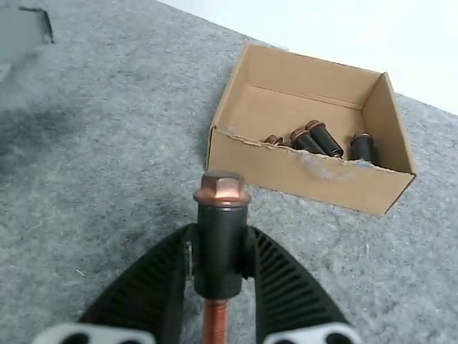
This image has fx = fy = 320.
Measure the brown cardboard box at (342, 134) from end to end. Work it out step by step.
Physical size ≈ 15.0 cm
Edges: (218, 107), (411, 150)
Size in the image = √((411 - 218)² + (150 - 107)²) = 198 px
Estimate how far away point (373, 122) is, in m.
0.324
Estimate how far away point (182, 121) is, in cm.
31.0
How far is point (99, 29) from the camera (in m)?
0.414
